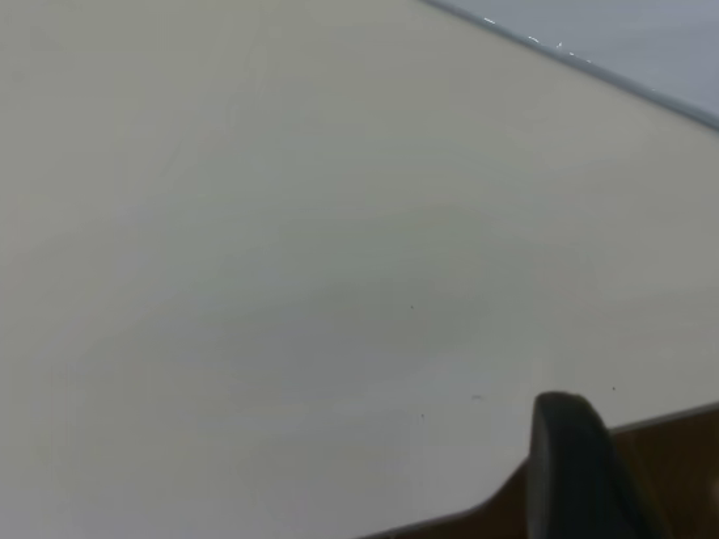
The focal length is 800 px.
1. Which is more close to camera, point (x=297, y=188) or point (x=304, y=495)?
point (x=304, y=495)
2. Which is more close to camera, point (x=261, y=422) or point (x=548, y=104)?
point (x=261, y=422)
3. Which is more close to camera, point (x=250, y=101) or point (x=195, y=413)?
point (x=195, y=413)
4. Point (x=439, y=117) is how far from the camera? Write numbers in words.
fifty-seven centimetres
5. how far apart point (x=261, y=422) and point (x=195, y=413)
Write numbers in words.
four centimetres
6. Now find how far point (x=548, y=104) is from point (x=439, y=117). Write numbers in words.
eight centimetres
7. I need the actual distance from point (x=304, y=495) to point (x=297, y=188), not the on-screen one. Write numbers in words.
twenty centimetres
